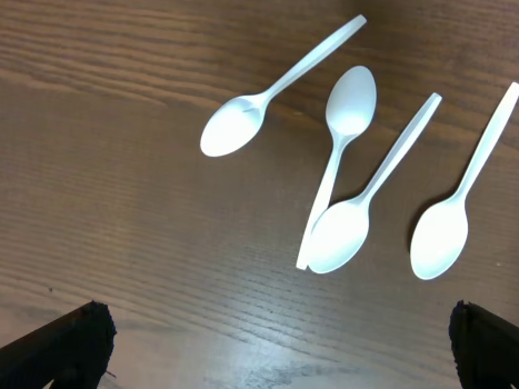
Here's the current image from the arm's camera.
* **remaining end effector advance to the white spoon @ x=339, y=232 (inches):** 7
* **side offset from the jaws to the white spoon @ x=339, y=232 (inches; count right as positive):** 2
